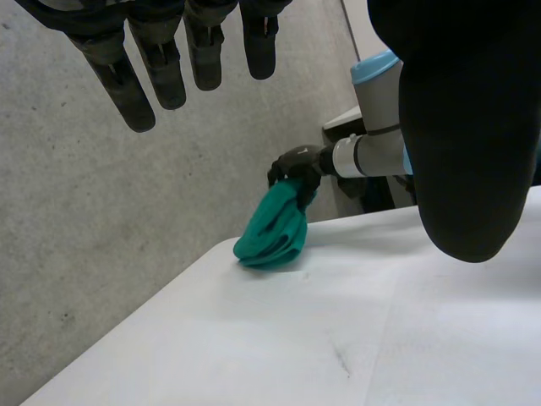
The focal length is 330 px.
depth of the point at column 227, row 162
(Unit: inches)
I'd say 41.4 in.
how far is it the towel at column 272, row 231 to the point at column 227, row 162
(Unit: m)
They're about 0.490 m apart.
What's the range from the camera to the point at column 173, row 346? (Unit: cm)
The camera is 50.6 cm from the point at column 173, row 346.
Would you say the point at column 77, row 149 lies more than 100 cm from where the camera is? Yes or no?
no
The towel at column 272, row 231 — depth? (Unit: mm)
Roughly 619 mm from the viewpoint.
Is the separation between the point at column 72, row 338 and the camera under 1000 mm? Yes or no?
yes
